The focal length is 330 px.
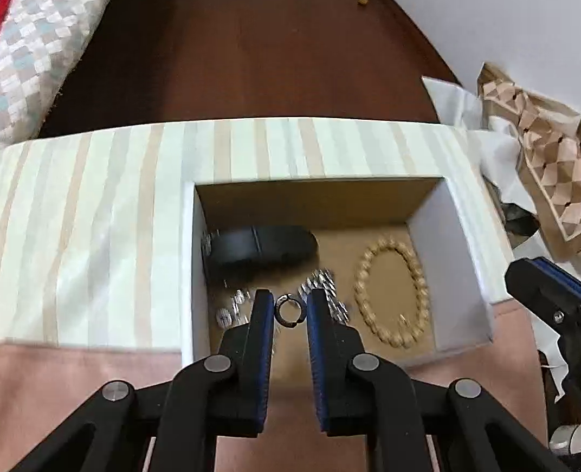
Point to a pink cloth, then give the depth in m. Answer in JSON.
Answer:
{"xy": [68, 392], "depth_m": 0.184}

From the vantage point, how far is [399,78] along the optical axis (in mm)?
1030

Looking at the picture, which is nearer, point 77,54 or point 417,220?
point 417,220

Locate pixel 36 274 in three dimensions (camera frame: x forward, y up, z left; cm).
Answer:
(21.4, -3.6, 20.8)

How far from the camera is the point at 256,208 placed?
21.8 centimetres

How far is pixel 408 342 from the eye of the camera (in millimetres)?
228

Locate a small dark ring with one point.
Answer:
(279,311)

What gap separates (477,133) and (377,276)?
57.7 centimetres

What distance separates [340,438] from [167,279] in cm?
16.8

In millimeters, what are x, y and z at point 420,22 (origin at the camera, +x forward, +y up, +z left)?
(1063, 850, -533)

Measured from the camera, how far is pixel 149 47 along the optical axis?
965 millimetres

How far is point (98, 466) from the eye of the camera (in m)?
0.042

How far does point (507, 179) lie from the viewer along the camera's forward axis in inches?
24.50

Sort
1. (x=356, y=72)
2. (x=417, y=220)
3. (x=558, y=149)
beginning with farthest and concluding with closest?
(x=356, y=72) > (x=558, y=149) > (x=417, y=220)

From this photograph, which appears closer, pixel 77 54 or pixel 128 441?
pixel 128 441

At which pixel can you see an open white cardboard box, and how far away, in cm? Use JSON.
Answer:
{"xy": [447, 267], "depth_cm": 21.5}

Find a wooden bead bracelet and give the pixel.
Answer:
[390,296]

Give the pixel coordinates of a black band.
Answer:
(269, 244)

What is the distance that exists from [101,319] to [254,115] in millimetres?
773

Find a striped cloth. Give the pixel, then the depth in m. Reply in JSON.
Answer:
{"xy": [68, 223], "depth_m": 0.237}

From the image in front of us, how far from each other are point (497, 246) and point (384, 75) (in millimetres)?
947

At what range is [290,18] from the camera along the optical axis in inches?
44.07

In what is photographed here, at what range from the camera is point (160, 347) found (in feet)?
0.692
